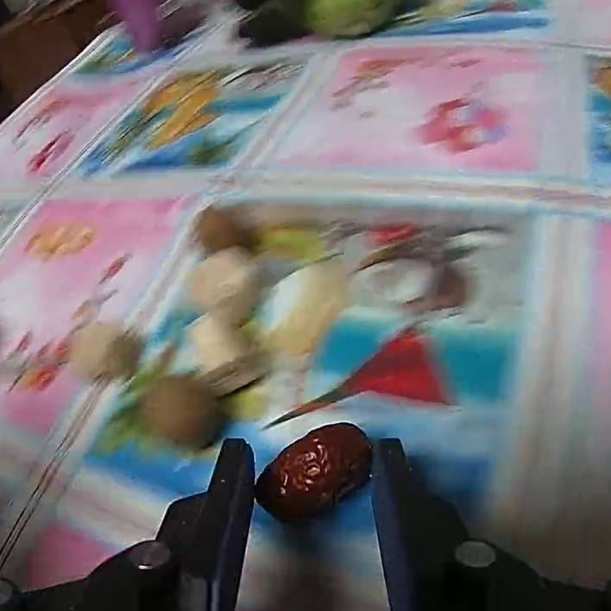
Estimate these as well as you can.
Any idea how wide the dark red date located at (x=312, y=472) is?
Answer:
18 millimeters
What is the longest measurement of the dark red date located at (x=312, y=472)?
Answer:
30 millimeters
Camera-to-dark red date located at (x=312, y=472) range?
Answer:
114 millimeters
